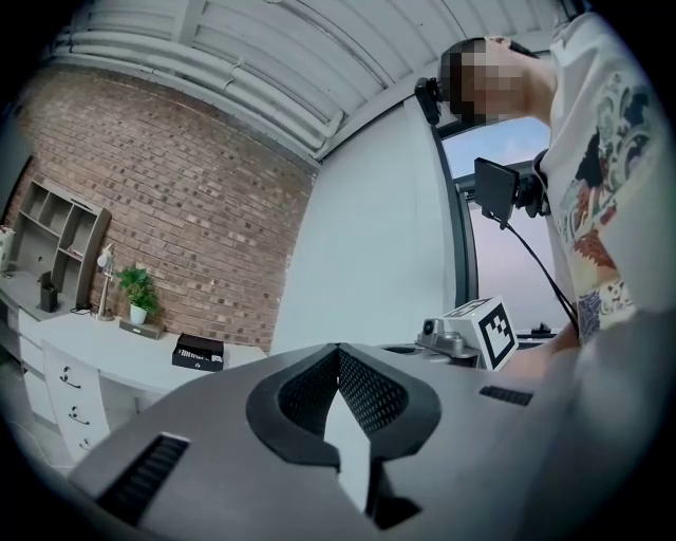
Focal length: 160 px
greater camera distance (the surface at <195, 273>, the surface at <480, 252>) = surface at <195, 273>
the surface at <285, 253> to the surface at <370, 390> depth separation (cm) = 125
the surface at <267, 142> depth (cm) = 123
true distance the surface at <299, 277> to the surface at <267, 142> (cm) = 133
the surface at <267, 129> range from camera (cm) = 118
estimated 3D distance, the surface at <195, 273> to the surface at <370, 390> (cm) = 123
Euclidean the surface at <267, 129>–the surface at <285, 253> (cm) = 124
